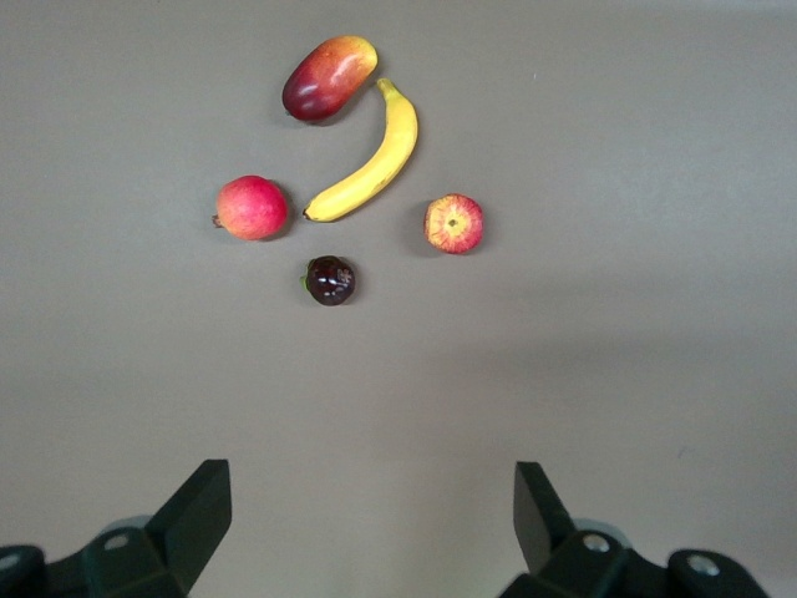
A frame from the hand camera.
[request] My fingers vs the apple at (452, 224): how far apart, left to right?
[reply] right: 0.067 m
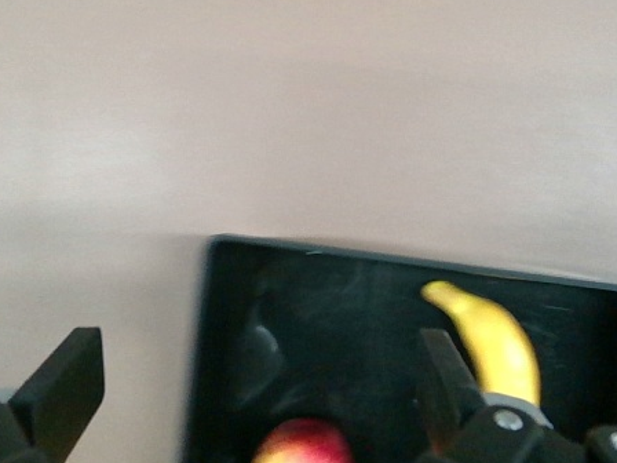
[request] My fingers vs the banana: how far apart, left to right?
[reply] right: 0.155 m
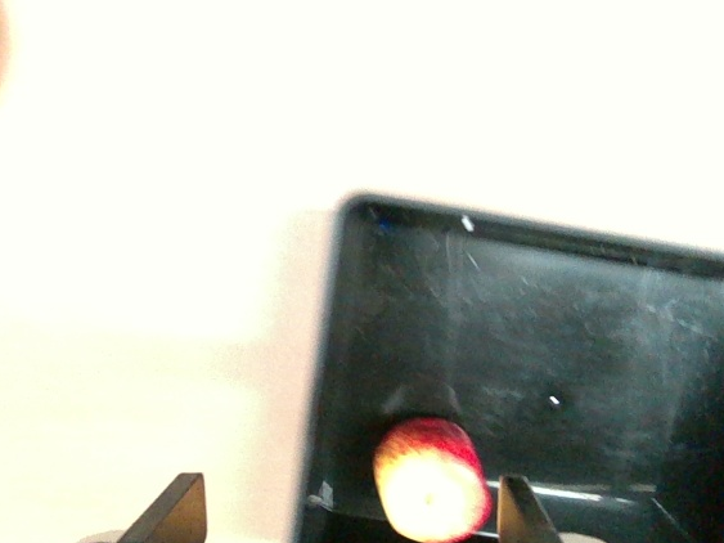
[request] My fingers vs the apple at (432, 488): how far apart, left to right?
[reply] right: 0.039 m
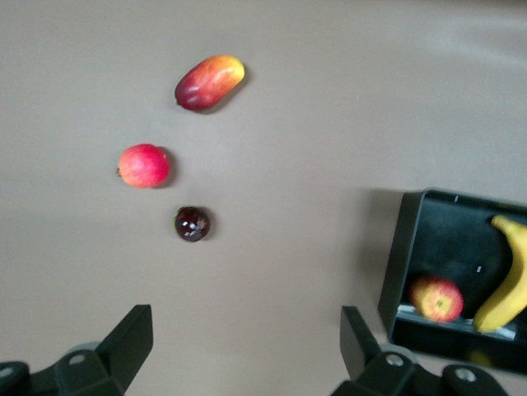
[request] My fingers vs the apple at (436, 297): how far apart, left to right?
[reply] right: 0.276 m
